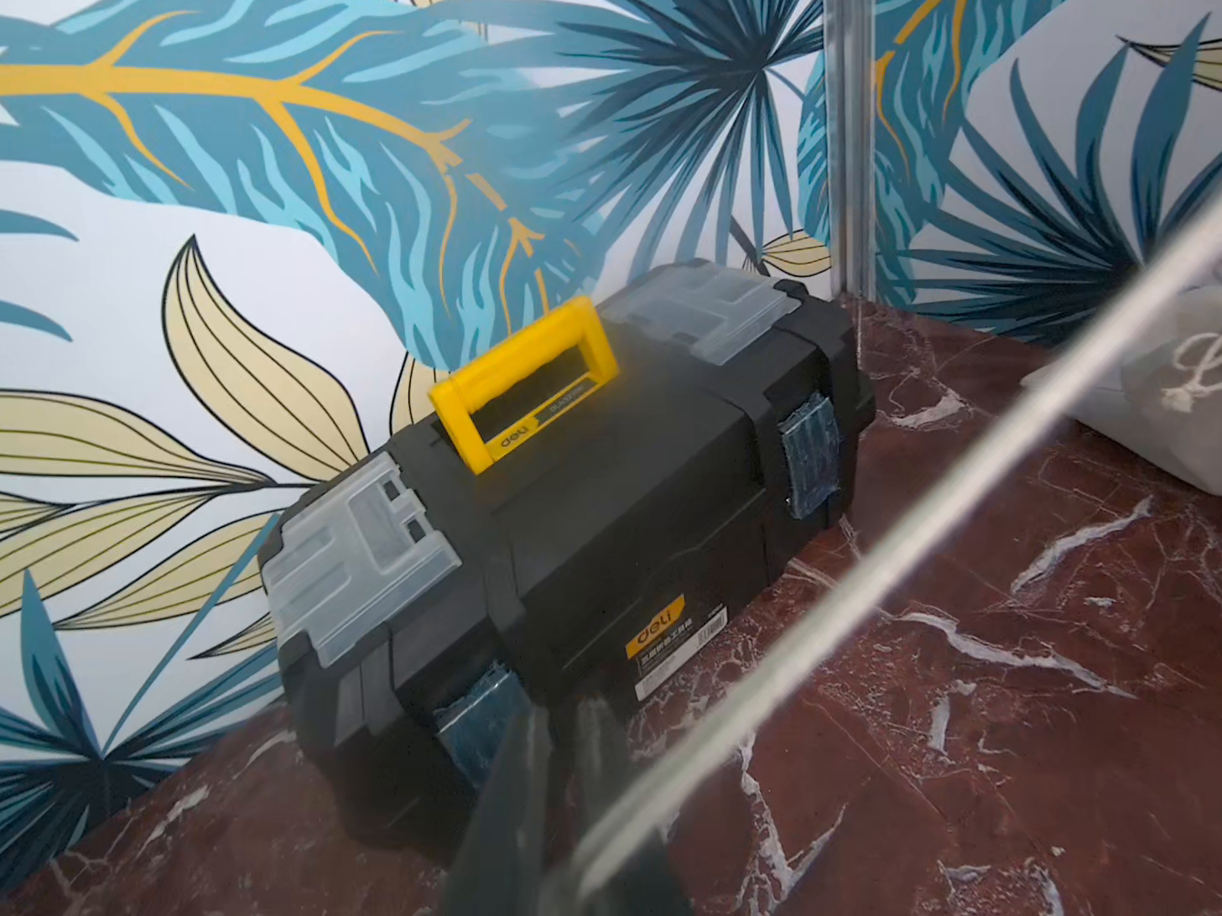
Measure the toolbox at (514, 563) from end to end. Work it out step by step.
Actual size ~ 39.3 cm
Endpoints: (298, 741), (834, 303)
Size in pixels = sqrt((834 - 298)**2 + (741 - 303)**2) = 692 px
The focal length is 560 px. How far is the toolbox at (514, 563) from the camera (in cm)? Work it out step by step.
Distance from the camera = focal length * actual size / size in pixels = 560 * 39.3 / 692 = 31.8 cm
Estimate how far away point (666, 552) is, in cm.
34.0
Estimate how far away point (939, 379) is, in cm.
55.0
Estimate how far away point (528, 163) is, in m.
0.474
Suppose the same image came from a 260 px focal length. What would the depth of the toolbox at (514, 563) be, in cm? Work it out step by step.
Distance from the camera = focal length * actual size / size in pixels = 260 * 39.3 / 692 = 14.8 cm
